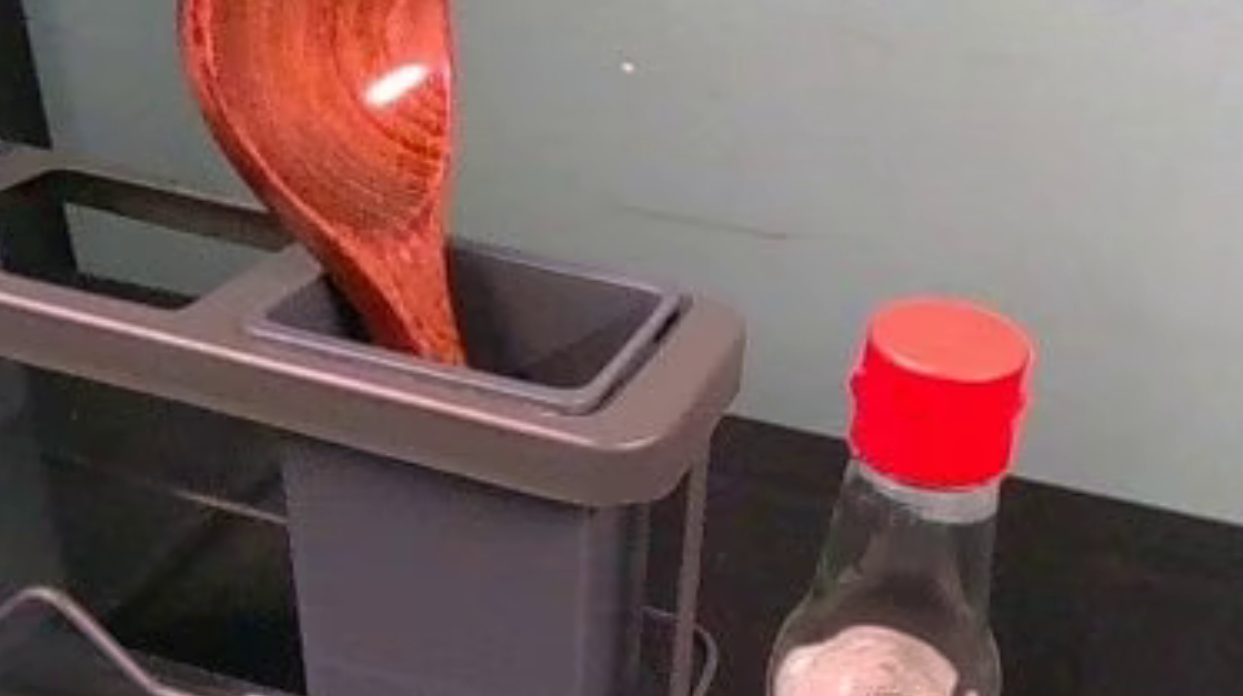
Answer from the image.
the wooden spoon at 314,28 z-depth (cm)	23.1
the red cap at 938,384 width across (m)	0.029
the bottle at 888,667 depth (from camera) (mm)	243
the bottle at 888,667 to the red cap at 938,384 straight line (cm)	5.9
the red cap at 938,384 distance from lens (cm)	21.5
